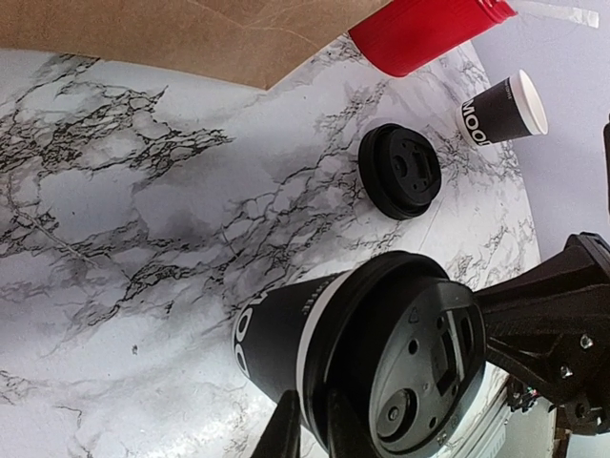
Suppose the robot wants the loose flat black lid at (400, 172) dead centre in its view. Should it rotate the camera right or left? right
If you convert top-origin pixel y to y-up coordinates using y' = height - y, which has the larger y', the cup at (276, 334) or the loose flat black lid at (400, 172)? the loose flat black lid
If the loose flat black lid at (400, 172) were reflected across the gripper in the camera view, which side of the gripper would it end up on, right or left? left
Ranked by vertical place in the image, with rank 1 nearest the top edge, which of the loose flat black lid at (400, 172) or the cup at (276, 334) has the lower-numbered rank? the loose flat black lid
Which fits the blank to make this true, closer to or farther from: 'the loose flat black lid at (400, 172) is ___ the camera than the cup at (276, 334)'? farther from
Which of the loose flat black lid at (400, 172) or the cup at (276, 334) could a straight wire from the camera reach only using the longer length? the loose flat black lid
